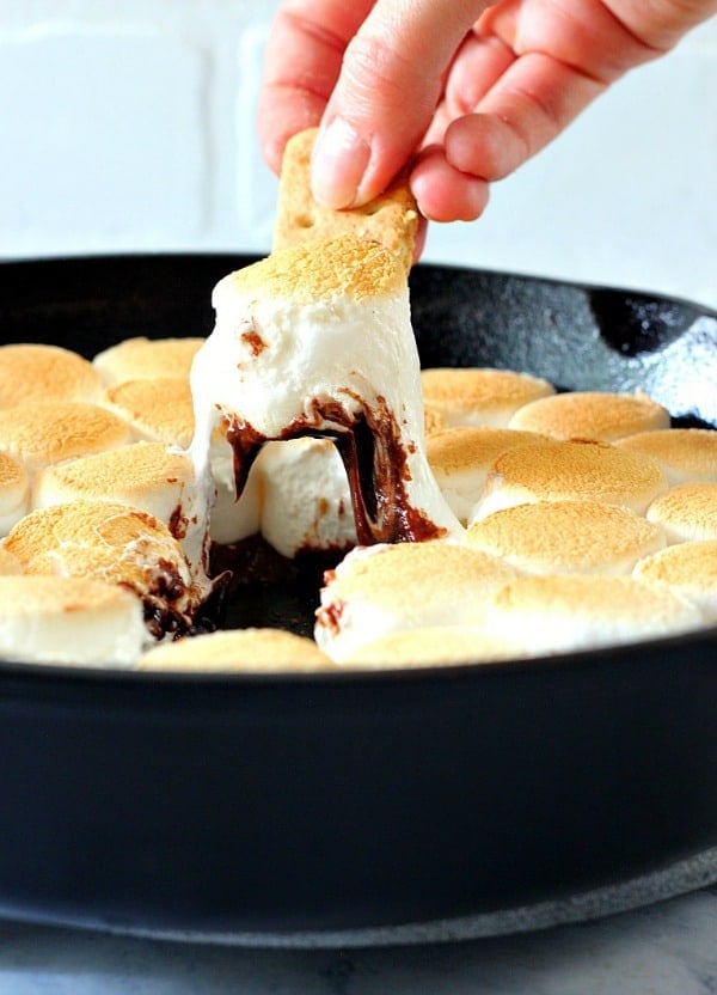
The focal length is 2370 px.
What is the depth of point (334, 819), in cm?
35.2
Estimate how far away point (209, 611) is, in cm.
44.6
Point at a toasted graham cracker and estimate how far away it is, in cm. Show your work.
Position in the image: (332, 223)
Endpoints: (279, 187), (415, 234)
Size in the image = sqrt((415 - 279)**2 + (234 - 187)**2) = 144 px
Actual size ~ 2.9 cm
Depth = focal length * actual size / size in the image = 2370 * 2.9 / 144 = 47.7 cm
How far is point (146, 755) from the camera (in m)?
0.346
